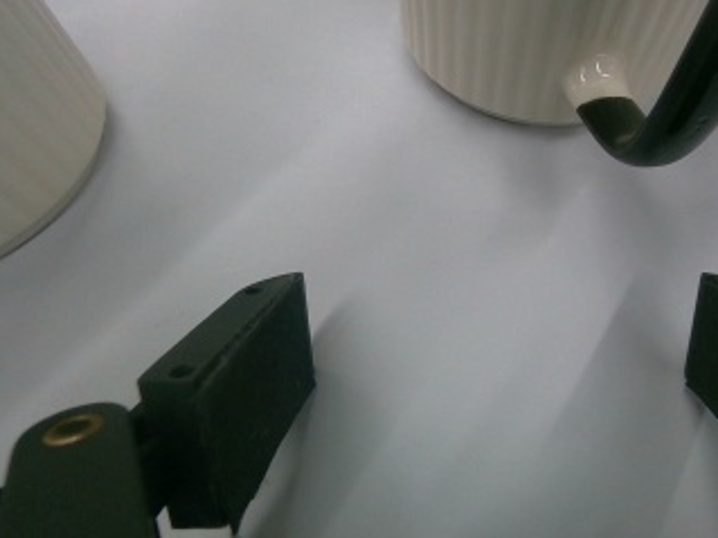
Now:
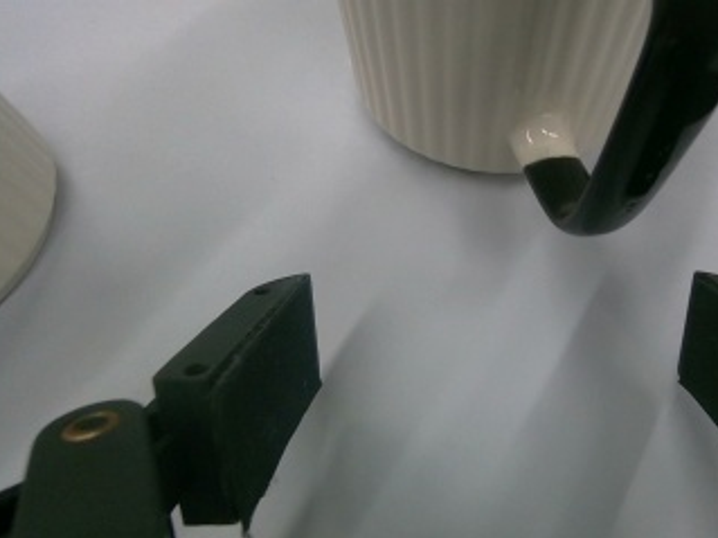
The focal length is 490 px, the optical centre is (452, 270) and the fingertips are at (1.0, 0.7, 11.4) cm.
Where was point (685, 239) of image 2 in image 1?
out of view
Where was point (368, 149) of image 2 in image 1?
[411, 99]
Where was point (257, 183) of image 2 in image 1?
[297, 129]
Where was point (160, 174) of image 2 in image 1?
[205, 115]
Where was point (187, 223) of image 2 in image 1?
[227, 165]
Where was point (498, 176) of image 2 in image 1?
[544, 129]
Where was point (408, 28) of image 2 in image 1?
out of view
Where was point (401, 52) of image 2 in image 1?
out of view
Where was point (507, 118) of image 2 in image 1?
[563, 57]
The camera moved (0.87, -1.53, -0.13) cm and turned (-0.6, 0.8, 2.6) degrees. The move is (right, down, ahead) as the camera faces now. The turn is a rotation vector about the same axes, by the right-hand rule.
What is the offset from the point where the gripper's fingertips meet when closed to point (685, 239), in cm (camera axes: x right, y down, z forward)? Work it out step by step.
Match in image 1: out of view, so can't triangulate
Depth ≈ 13.1 cm
Right of the camera = (x - centre x) * depth / focal length = (685 - 452) * 13.1 / 490 = 6.2 cm
Down from the camera = (y - centre y) * depth / focal length = (239 - 270) * 13.1 / 490 = -0.8 cm
Offset = (right, down, depth) - fingertips = (6.2, -0.8, 13.1) - (1.0, 0.7, 11.4) = (5.2, -1.5, 1.7) cm
Would the fingertips close on that exact spot? no
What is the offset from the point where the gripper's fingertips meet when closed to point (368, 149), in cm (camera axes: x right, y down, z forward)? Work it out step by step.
Match in image 1: (411, 99)
Lens distortion: small
Without the rotation = (411, 99) rotated by (0.6, -0.8, -2.6) degrees = (396, 95)
Disparity in y = 95 - 149 = -54 px
Pixels from centre = 95 - 270 = -175 px
Depth = (focal length * move down - pixels from centre * move ahead) / disparity = (490 * (-1.53) - (-175) * (-0.13)) / (-54) = (-749.7 - 22.75) / (-54) = -772.45 / (-54) = 14.3 cm
Right of the camera = (x - centre x) * depth / focal length = (368 - 452) * 14.3 / 490 = -2.5 cm
Down from the camera = (y - centre y) * depth / focal length = (149 - 270) * 14.3 / 490 = -3.5 cm
Offset = (right, down, depth) - fingertips = (-2.5, -3.5, 14.3) - (1.0, 0.7, 11.4) = (-3.5, -4.2, 2.9) cm
Would the fingertips close on that exact spot? no
